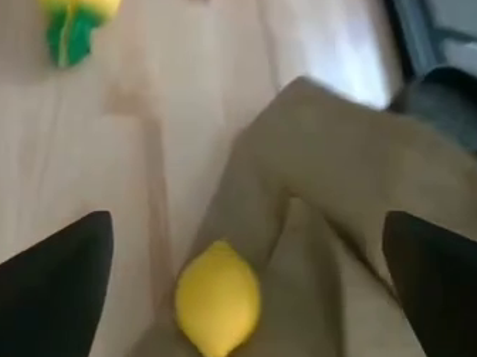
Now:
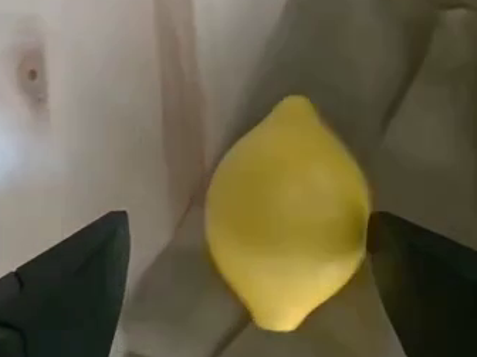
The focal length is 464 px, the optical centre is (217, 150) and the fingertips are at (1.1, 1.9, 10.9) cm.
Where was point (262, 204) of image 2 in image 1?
[207, 289]
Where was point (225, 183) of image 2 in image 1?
[187, 282]
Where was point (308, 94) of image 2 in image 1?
[228, 240]
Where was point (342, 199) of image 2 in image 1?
[246, 286]
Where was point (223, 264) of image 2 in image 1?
[185, 326]
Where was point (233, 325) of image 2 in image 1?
out of view
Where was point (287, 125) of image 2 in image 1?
[219, 252]
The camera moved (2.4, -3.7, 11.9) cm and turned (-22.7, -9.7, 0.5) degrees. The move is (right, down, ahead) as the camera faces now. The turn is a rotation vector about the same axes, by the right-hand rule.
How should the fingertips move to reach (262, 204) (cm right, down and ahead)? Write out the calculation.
Match in image 1: (207, 289)
Lens distortion: small
With the camera's turn undone = (207, 289) rotated by (22.7, 9.7, -0.5) degrees = (286, 101)
Shift in y = 101 − 204 = -103 px
Pixels from centre = 101 − 150 = -49 px
Depth = (focal length × move down − pixels from centre × move ahead) ÷ shift = (464 × (-3.7) − (-49) × 11.9) ÷ (-103) = (-1716.8 − (-583.1)) ÷ (-103) = -1133.7 ÷ (-103) = 11.0 cm
Right of the camera = (x − centre x) × depth ÷ focal length = (262 − 217) × 11.0 ÷ 464 = 1.1 cm
Down from the camera = (y − centre y) × depth ÷ focal length = (204 − 150) × 11.0 ÷ 464 = 1.3 cm
From the fingertips = (right, down, depth) − fingertips = (1.1, 1.3, 11.0) − (1.1, 1.9, 10.9) = (0.0, -0.6, 0.1) cm
If I closed now, would that point be between the fingertips? yes
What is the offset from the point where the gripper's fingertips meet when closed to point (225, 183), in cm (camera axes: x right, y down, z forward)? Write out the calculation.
Match in image 1: (187, 282)
Lens distortion: small
With the camera's turn undone = (187, 282) rotated by (22.7, 9.7, -0.5) degrees = (267, 94)
Shift in y = 94 − 183 = -89 px
Pixels from centre = 94 − 150 = -56 px
Depth = (focal length × move down − pixels from centre × move ahead) ÷ shift = (464 × (-3.7) − (-56) × 11.9) ÷ (-89) = (-1716.8 − (-666.4)) ÷ (-89) = -1050.4 ÷ (-89) = 11.8 cm
Right of the camera = (x − centre x) × depth ÷ focal length = (225 − 217) × 11.8 ÷ 464 = 0.2 cm
Down from the camera = (y − centre y) × depth ÷ focal length = (183 − 150) × 11.8 ÷ 464 = 0.8 cm
From the fingertips = (right, down, depth) − fingertips = (0.2, 0.8, 11.8) − (1.1, 1.9, 10.9) = (-0.9, -1.1, 0.9) cm
If I closed now, would that point be between the fingertips? maybe
